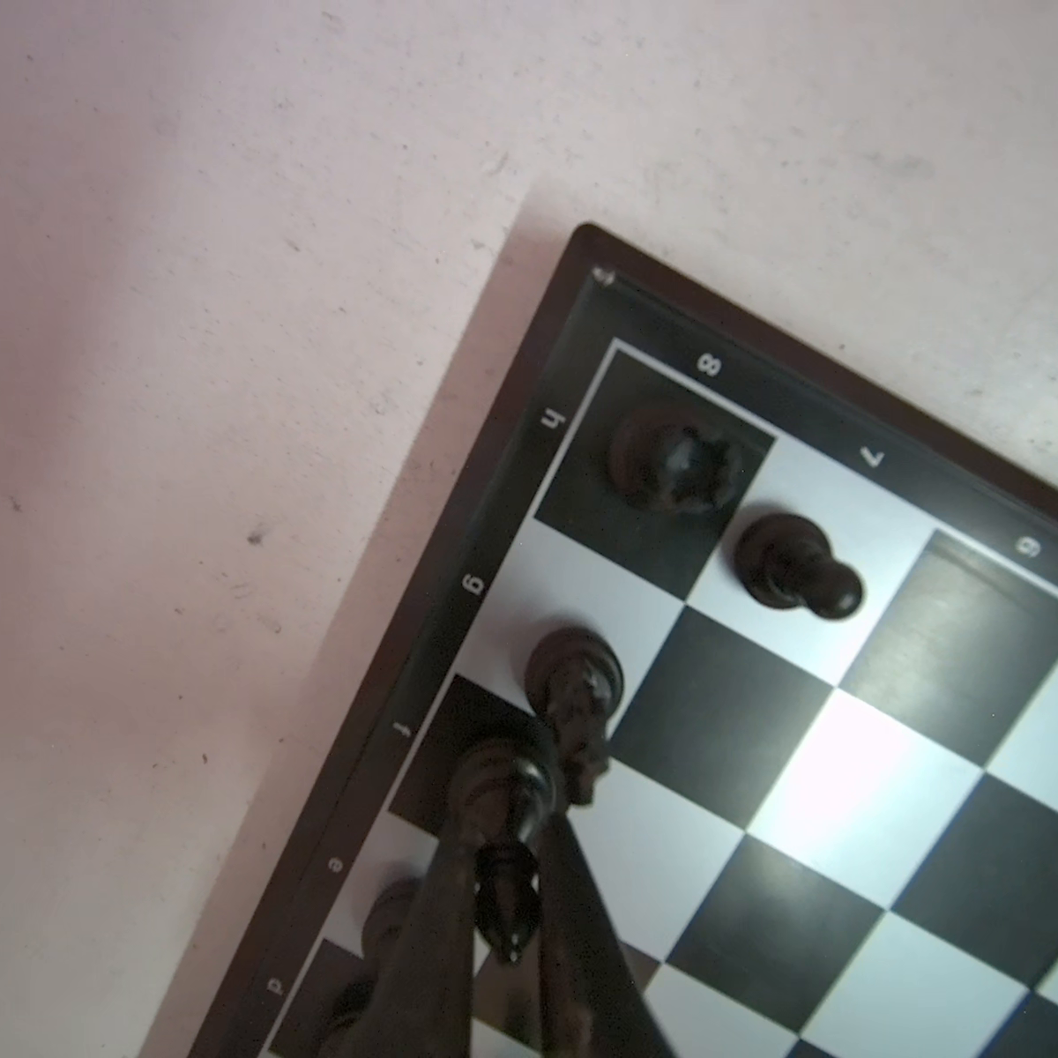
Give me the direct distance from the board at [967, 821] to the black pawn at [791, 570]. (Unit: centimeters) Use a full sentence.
The direct distance between the board at [967, 821] and the black pawn at [791, 570] works out to 6.5 cm.

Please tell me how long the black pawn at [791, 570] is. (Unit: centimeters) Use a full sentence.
In the real world, the longest dimension of the black pawn at [791, 570] is about 2.1 cm.

